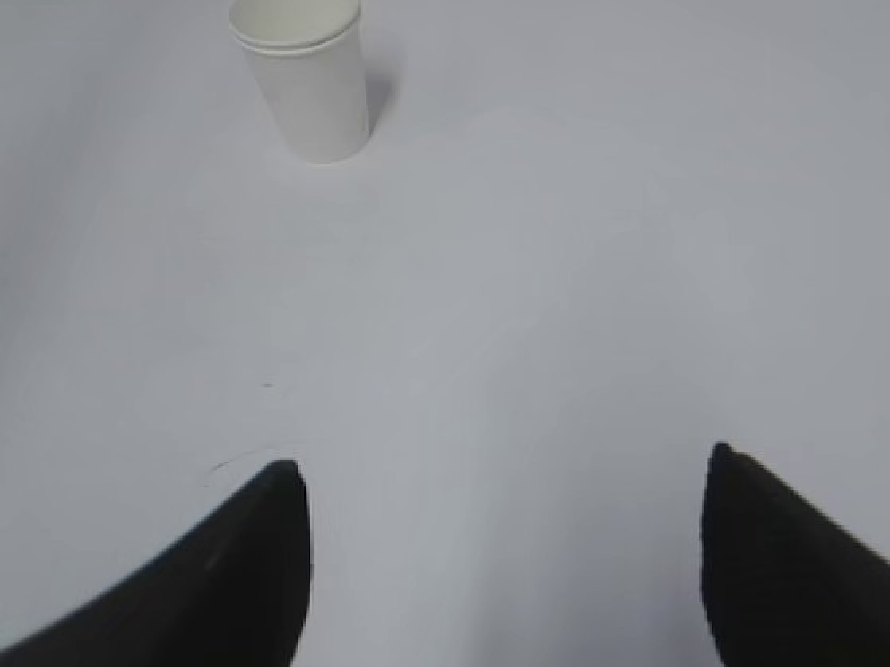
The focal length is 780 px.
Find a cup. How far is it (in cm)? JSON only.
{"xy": [304, 70], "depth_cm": 42.2}
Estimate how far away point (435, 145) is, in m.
0.497
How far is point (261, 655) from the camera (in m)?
0.098
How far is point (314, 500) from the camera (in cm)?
34.7
